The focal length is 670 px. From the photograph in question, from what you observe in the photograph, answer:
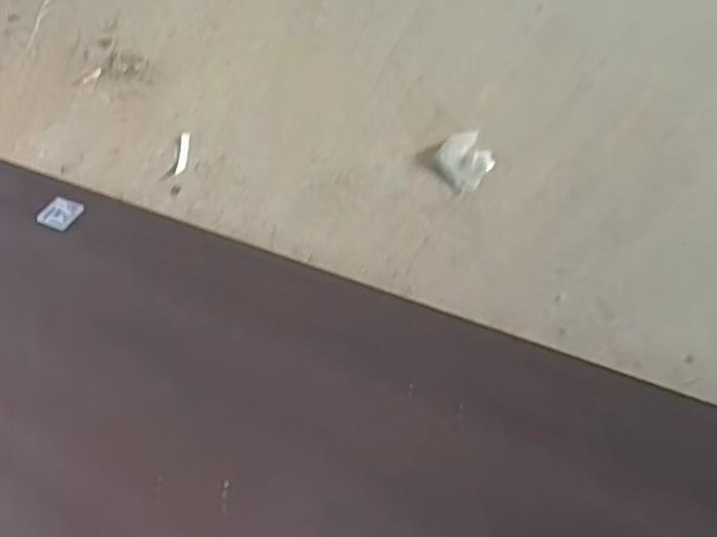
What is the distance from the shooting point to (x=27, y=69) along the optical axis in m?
1.528

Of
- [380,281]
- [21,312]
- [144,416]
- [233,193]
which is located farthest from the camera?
[233,193]

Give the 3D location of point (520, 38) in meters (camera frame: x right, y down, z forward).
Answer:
(0.388, -0.551, 1.592)

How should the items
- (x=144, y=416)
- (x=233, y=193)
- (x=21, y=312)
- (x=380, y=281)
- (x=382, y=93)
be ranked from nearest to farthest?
(x=144, y=416), (x=21, y=312), (x=380, y=281), (x=233, y=193), (x=382, y=93)

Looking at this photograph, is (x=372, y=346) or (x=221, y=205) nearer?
(x=372, y=346)

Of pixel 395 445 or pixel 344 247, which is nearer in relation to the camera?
pixel 395 445

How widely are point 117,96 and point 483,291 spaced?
91.3 centimetres

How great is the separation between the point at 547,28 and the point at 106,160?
1.058m

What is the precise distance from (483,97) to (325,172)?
15.38 inches

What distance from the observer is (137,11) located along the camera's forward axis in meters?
1.615

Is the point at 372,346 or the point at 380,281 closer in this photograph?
the point at 372,346

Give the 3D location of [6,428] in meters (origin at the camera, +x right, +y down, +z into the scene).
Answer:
(-0.349, 0.159, 0.660)

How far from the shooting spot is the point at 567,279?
1.204 metres

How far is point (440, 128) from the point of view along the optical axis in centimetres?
141.2

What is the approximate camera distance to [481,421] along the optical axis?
556mm

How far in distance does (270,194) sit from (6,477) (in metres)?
0.826

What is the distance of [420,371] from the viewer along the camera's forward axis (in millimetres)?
600

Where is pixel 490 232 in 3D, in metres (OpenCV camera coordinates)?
(0.254, -0.070, 1.278)

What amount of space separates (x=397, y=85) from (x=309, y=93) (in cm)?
20.1

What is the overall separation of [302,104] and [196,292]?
85.4 centimetres

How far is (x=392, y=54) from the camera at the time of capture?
5.165ft

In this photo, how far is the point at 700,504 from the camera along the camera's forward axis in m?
0.420

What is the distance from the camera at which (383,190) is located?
52.79 inches
